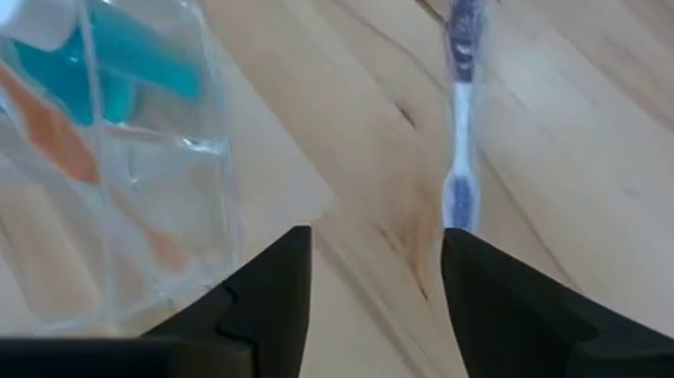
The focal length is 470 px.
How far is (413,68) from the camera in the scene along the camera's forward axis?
192mm

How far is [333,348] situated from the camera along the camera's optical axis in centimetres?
20.3

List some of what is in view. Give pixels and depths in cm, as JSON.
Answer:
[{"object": "purple-white toothbrush", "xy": [461, 65], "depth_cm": 18.7}]

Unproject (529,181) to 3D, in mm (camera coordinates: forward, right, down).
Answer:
(180, 74, -3)

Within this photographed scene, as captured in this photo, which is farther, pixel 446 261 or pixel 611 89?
pixel 611 89

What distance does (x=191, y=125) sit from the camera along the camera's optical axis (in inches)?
8.79

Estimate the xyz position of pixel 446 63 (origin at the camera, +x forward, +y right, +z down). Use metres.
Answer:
(0.188, 0.045, -0.051)

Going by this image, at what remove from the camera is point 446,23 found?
18.8 centimetres

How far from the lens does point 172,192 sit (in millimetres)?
227

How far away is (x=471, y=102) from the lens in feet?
0.609

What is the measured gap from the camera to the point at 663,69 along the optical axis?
0.166 m

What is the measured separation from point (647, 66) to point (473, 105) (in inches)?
2.45

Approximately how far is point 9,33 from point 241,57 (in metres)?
0.097

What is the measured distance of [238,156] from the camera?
21.6 cm

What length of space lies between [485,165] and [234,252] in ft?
0.385

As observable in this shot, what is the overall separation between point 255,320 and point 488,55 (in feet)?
0.513

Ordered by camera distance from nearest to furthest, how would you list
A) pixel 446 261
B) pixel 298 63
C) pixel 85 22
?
pixel 446 261, pixel 85 22, pixel 298 63

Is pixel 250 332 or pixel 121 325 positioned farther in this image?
pixel 121 325
